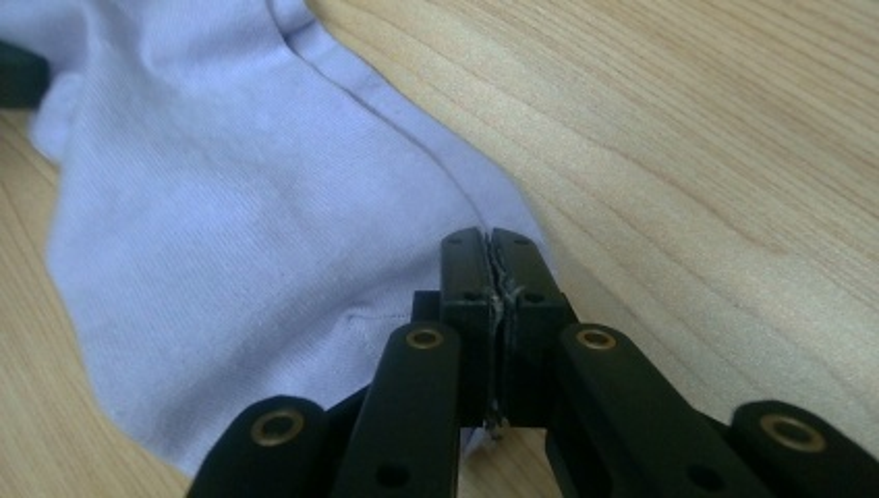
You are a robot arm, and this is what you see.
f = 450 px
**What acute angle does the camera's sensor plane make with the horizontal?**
16 deg

